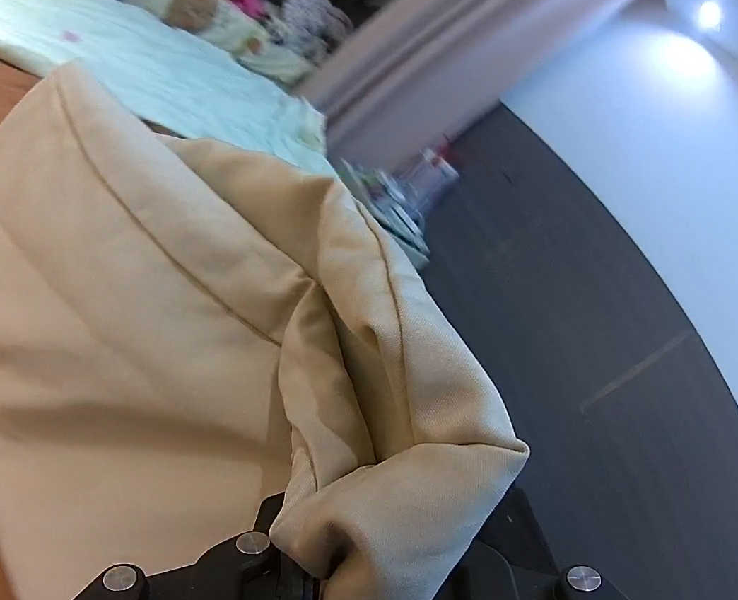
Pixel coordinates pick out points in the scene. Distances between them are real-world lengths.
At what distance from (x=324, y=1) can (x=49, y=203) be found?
1727mm

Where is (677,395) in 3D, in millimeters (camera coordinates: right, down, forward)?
(1083, 298, 1212)

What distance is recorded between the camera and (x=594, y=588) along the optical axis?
5.9 cm

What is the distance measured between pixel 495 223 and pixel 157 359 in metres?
1.751

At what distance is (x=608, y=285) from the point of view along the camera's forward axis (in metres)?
1.442

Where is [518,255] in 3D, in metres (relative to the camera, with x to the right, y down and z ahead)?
(0.591, -0.182, 1.651)

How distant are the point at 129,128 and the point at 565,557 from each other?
5.548 ft

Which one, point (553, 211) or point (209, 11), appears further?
point (553, 211)

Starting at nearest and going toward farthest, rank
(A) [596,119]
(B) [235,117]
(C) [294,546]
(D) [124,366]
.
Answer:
(C) [294,546] < (D) [124,366] < (B) [235,117] < (A) [596,119]

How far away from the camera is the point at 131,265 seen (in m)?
0.133

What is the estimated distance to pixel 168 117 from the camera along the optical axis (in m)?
0.713

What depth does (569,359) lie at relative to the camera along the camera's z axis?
1451 mm

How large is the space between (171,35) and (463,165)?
1349 mm

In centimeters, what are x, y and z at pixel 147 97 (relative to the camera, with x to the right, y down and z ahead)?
(-40.8, -39.3, 68.1)

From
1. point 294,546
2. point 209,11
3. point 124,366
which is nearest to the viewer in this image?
point 294,546

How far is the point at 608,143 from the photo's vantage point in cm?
155.6

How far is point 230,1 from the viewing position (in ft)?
3.874

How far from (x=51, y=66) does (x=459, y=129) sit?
1699mm

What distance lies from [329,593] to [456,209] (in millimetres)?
1873

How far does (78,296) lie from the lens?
0.424 ft

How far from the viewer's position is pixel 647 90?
1.491m

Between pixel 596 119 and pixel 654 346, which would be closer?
pixel 654 346
